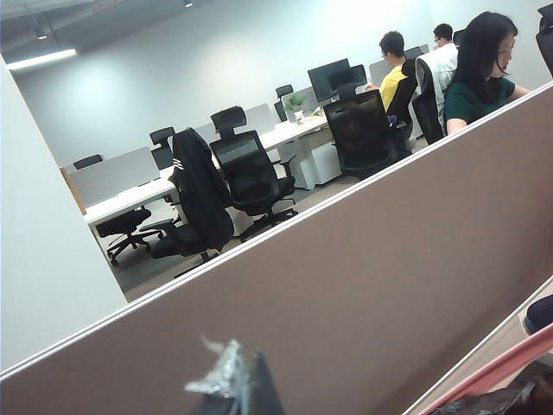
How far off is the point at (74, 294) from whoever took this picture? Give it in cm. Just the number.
177.8
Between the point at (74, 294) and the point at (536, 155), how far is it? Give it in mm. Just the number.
1832
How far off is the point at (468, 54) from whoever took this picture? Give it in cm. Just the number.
165.8
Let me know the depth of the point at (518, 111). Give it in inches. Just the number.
22.9
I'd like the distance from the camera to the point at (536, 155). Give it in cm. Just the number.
62.0
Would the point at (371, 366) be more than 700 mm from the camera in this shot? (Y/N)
N
